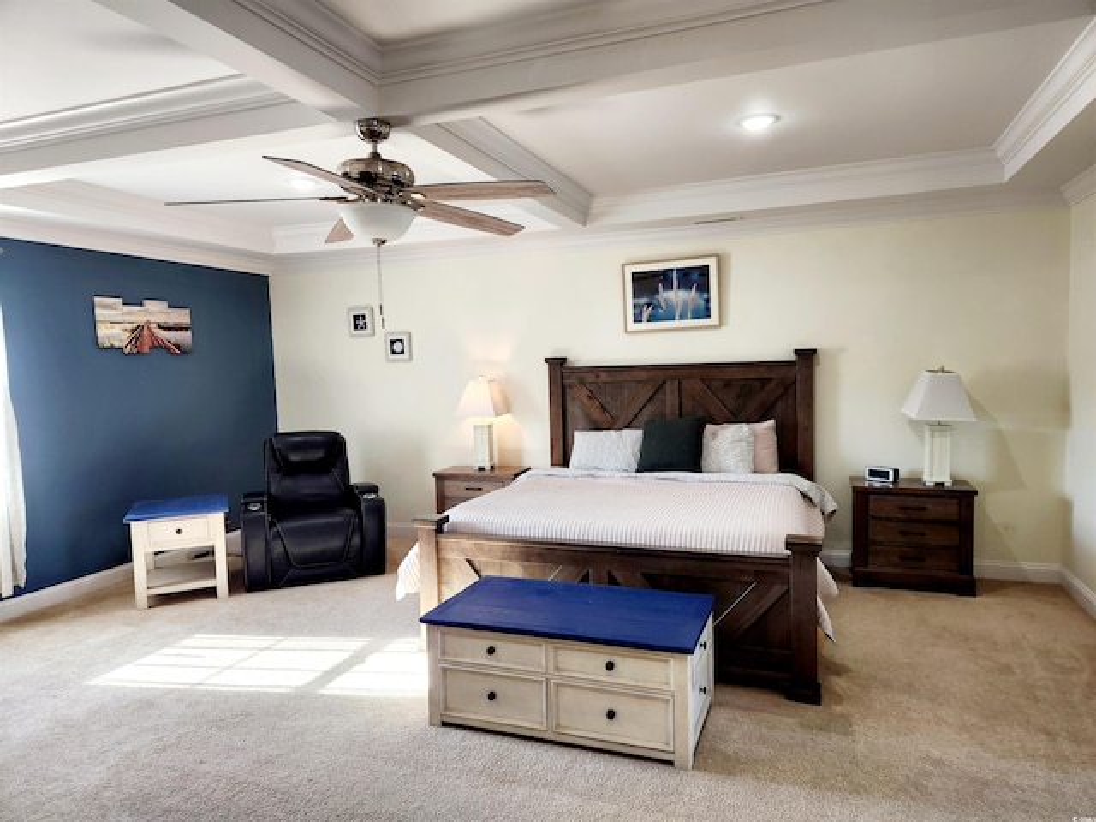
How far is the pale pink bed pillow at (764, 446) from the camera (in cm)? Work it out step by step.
Edges: (762, 421), (767, 474)
True size ≈ 34.7 cm
Apparent size = sqrt((767 - 762)^2 + (474 - 421)^2) = 53 px
Focal length ≈ 700 px
Depth = focal length * true size / apparent size = 700 * 34.7 / 53 = 458.3 cm
